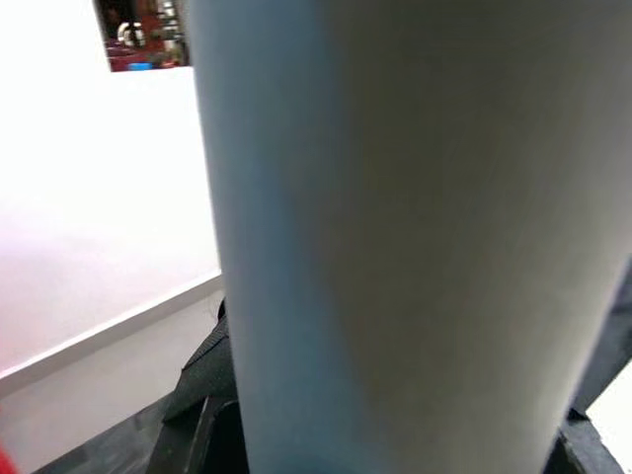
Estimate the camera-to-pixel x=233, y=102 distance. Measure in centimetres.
I'd say 4.4 centimeters.
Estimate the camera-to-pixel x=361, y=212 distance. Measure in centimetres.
I'd say 4.2 centimeters.
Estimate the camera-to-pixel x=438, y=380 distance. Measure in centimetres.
I'd say 5.0 centimeters.
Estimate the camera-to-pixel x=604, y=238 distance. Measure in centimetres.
I'd say 4.6 centimeters.
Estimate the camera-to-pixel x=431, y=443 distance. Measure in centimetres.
I'd say 5.5 centimeters.
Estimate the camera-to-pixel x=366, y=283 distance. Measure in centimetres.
I'd say 4.5 centimeters.
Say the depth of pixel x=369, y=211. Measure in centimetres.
Roughly 4.2 centimeters from the viewpoint.
